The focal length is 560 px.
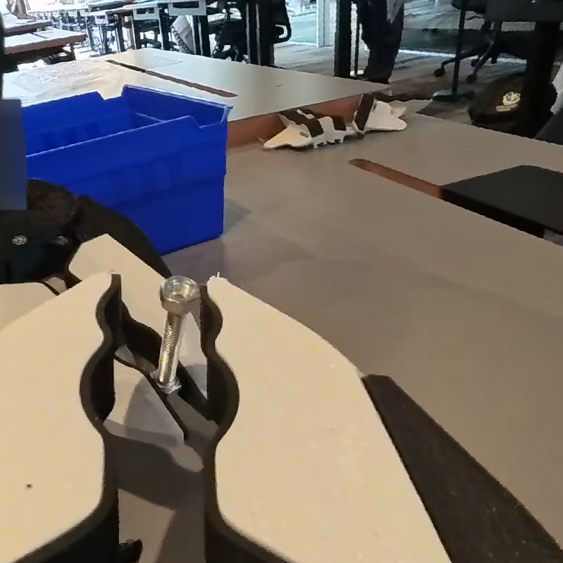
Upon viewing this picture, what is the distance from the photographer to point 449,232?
0.462m

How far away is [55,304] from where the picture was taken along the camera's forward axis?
105 mm

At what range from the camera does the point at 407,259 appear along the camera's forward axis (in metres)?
0.425

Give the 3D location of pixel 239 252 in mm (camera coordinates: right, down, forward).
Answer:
(-39, -22, 447)

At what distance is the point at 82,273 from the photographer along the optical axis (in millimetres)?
203

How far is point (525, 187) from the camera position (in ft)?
1.759

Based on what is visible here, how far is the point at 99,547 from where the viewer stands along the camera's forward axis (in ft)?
0.212

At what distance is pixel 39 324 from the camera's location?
0.098 metres

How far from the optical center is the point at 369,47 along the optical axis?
12.305ft

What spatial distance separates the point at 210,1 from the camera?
13.702 feet
